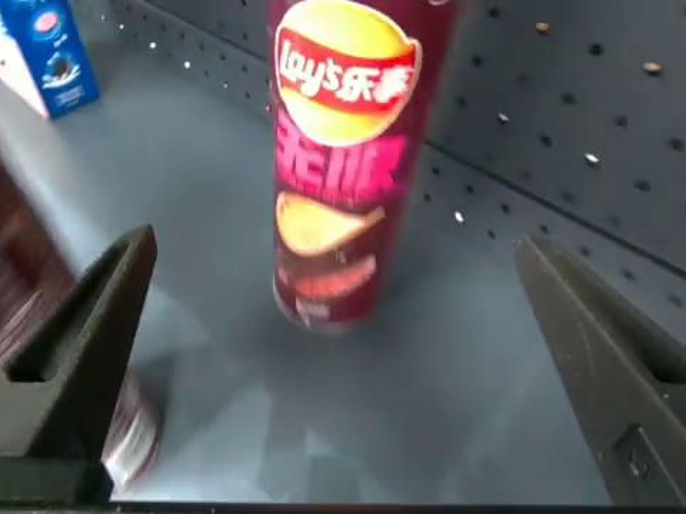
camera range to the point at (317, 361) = 28.8 cm
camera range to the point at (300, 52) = 16.2 cm
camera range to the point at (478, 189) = 31.6 cm
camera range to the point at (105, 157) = 36.8 cm
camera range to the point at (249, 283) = 30.8 cm
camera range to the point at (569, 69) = 24.0 cm
